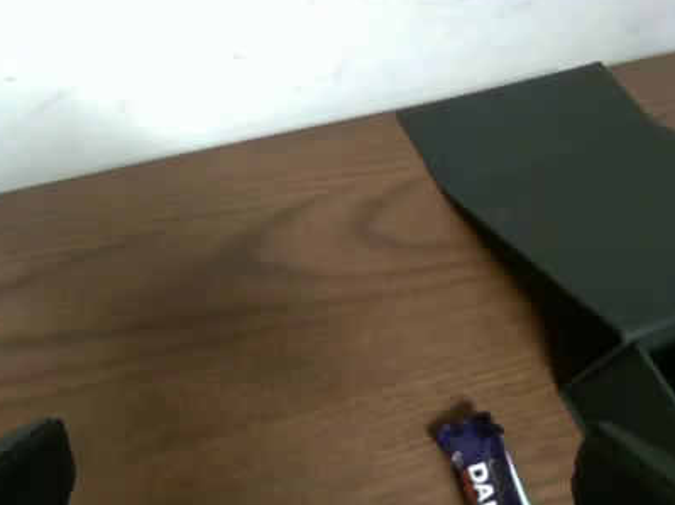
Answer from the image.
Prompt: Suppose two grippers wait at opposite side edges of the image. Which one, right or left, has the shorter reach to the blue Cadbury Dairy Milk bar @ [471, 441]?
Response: right

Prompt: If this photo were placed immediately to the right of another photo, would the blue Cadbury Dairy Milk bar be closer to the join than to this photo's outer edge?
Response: no

